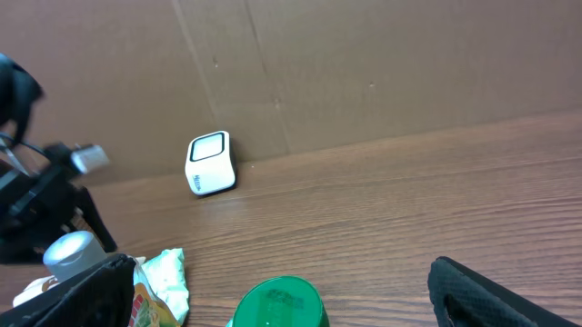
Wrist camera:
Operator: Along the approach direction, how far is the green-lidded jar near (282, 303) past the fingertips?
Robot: roughly 7.7 cm
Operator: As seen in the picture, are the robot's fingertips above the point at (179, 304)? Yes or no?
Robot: yes
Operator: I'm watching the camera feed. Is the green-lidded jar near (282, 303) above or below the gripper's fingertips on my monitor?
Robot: below
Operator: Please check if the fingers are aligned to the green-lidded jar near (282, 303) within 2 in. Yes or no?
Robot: no
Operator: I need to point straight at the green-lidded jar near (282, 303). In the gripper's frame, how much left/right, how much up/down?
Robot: 0.5 cm left and 10.8 cm down
